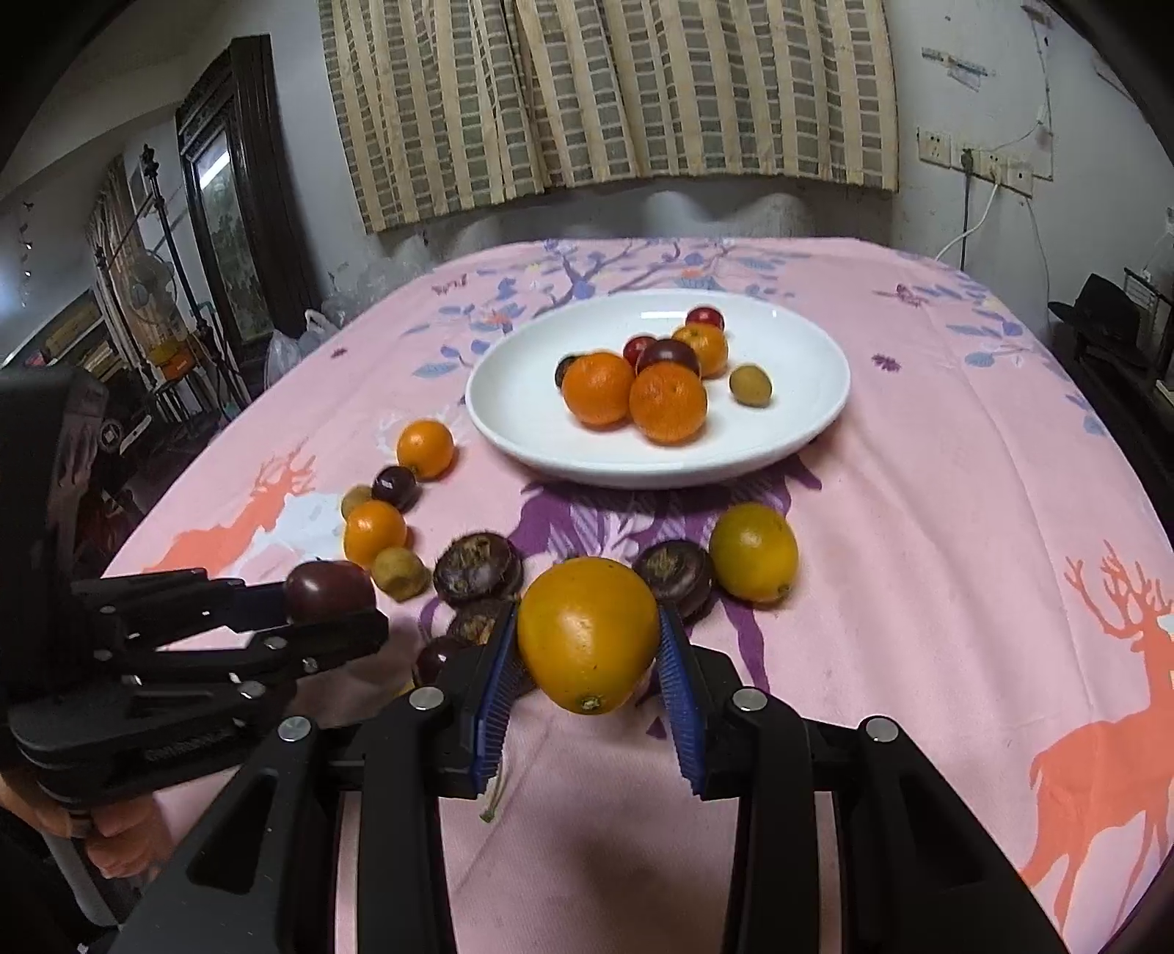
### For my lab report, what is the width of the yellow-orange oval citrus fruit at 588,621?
About 38 mm across.

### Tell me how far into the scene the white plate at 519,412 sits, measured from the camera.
Looks like 305 mm.

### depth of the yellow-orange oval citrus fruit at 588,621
Estimated at 102 mm.

